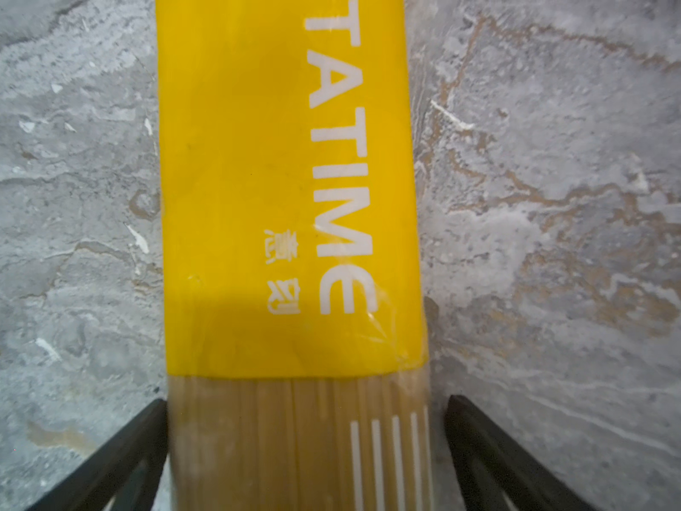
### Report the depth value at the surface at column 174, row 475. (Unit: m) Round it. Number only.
0.08

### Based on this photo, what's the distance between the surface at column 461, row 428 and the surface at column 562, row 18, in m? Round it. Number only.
0.14

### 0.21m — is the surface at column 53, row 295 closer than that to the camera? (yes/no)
yes

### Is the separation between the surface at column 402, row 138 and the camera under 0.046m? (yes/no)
no

